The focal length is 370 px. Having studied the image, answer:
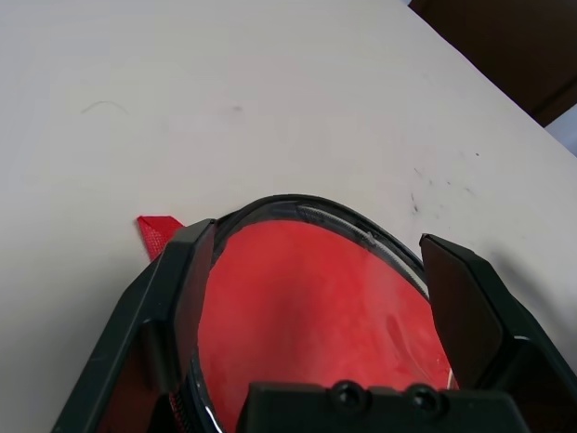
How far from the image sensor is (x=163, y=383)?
8.6cm

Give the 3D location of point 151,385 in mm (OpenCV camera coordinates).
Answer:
(-31, 38, 82)

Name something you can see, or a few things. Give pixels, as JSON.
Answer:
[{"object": "ping-pong paddle", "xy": [311, 312]}]

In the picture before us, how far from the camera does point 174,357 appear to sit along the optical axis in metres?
0.083

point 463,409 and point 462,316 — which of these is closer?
point 463,409

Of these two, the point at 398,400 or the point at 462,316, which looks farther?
the point at 462,316

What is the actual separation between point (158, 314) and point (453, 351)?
0.260 ft

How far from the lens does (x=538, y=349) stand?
7.6 centimetres

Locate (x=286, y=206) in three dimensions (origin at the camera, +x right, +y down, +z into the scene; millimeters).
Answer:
(-1, -5, 206)

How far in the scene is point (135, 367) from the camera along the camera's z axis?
0.238 ft

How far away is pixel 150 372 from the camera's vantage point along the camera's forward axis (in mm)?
81

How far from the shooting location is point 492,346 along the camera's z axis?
8.4 centimetres

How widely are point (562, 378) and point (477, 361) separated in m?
0.020

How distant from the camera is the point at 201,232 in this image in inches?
4.33

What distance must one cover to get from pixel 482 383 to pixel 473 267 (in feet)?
0.096

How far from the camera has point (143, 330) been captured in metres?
0.076
